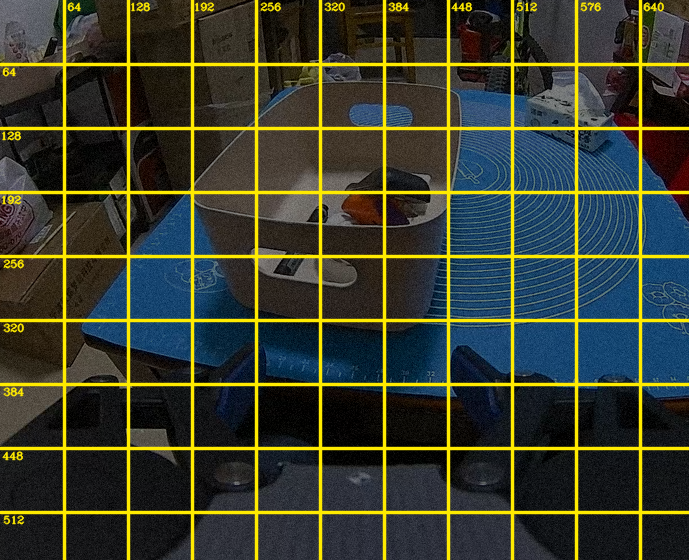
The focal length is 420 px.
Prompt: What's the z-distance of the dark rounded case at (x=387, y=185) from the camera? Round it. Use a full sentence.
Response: As far as I can tell, the dark rounded case at (x=387, y=185) is 32 centimeters from the camera.

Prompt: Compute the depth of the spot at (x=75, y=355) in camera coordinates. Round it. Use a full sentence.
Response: The camera sees the spot at (x=75, y=355) at a depth of 90 centimeters.

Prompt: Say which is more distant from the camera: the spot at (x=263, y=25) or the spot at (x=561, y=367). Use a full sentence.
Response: Measured from the camera, the farther of the spot at (x=263, y=25) and the spot at (x=561, y=367) is the spot at (x=263, y=25).

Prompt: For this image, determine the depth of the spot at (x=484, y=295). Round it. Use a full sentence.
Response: Measured from the camera, the spot at (x=484, y=295) is 36 centimeters away.

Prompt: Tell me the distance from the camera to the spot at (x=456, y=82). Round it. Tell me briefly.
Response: The spot at (x=456, y=82) is at a depth of 215 centimeters.

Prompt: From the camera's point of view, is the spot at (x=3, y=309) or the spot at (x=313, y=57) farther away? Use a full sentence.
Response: Out of the spot at (x=313, y=57) and the spot at (x=3, y=309), the one further from the camera is the spot at (x=313, y=57).

